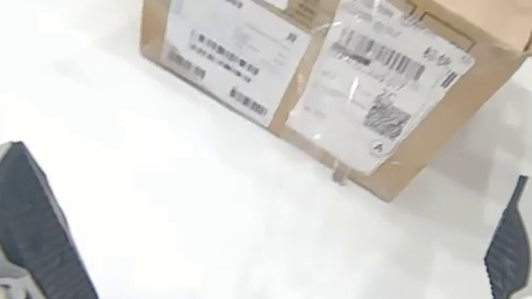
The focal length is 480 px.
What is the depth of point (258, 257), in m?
0.319
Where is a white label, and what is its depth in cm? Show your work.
Location: (235, 48)
Edge pixels: (169, 11), (288, 82)
Span in the image = sqrt((288 - 169)^2 + (82 - 11)^2) = 139 px
True span ≈ 9.9 cm
Distance from the camera = focal length * true span / span in the image = 480 * 9.9 / 139 = 34.2 cm
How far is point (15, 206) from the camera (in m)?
0.089
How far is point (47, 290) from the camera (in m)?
0.086
